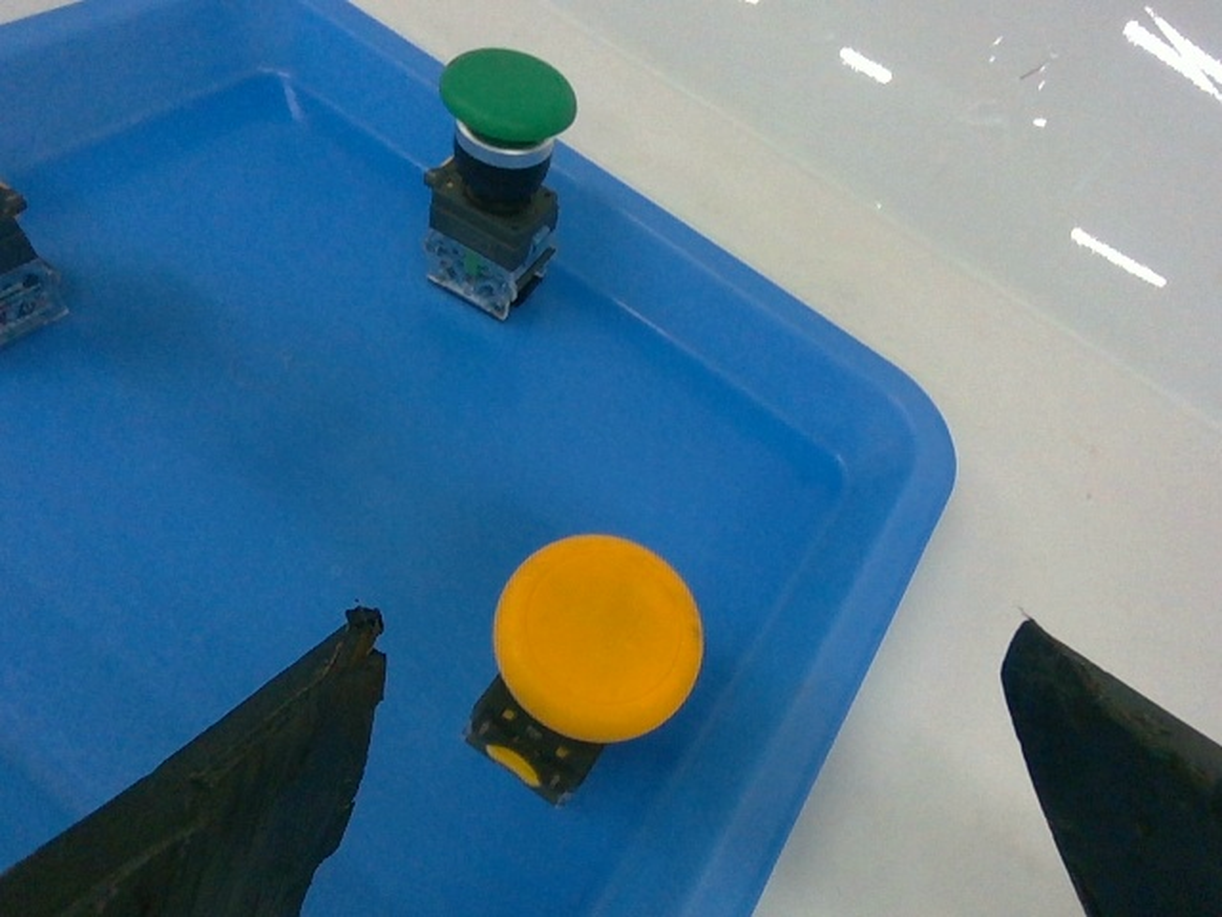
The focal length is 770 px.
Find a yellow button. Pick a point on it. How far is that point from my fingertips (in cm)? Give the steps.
Where the fingertips would meet: pixel (690, 649), depth ≈ 10.1 cm
Yellow button: pixel (594, 652), depth ≈ 13.5 cm
Ahead = object depth - fingertip depth = 13.5 - 10.1 = 3.4 cm
Right of the fingertips ≈ -1.4 cm
Down from the fingertips ≈ 0.8 cm
Total distance = sqrt(ahead^2 + right^2 + down^2) = sqrt(3.4^2 + (-1.4)^2 + 0.8^2) = 3.8 cm
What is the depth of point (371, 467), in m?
0.229
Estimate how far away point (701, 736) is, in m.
0.206
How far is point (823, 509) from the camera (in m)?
0.262
